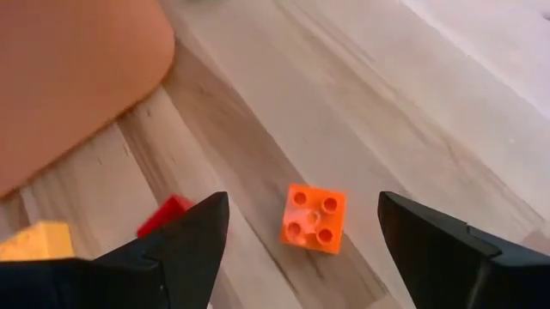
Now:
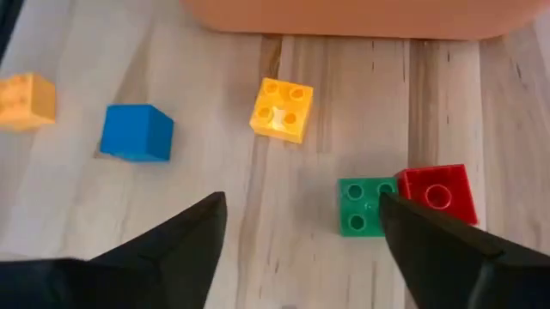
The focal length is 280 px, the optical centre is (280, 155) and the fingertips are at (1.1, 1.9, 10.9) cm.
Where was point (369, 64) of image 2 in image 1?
[96, 162]
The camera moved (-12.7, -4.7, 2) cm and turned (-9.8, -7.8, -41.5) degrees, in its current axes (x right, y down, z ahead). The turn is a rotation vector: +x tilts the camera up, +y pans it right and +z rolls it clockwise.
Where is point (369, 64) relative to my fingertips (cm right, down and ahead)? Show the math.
In image 1: (96, 162)
Lens distortion: small
Without the rotation = (96, 162) rotated by (9.8, 7.8, 41.5) degrees = (192, 10)
Shift in x = 192 - 369 = -177 px
Pixels from centre = 192 - 280 = -88 px
Depth = (focal length · move right - pixels from centre · move ahead) / shift = (280 · (-12.7) - (-88) · 2) / (-177) = (-3556 - (-176)) / (-177) = -3380 / (-177) = 19.1 cm
Right of the camera = (x - centre x) · depth / focal length = (369 - 280) · 19.1 / 280 = 6.1 cm
Down from the camera = (y - centre y) · depth / focal length = (64 - 155) · 19.1 / 280 = -6.2 cm
Offset = (right, down, depth) - fingertips = (6.1, -6.2, 19.1) - (1.1, 1.9, 10.9) = (5.0, -8.1, 8.2) cm
Between the fingers? no
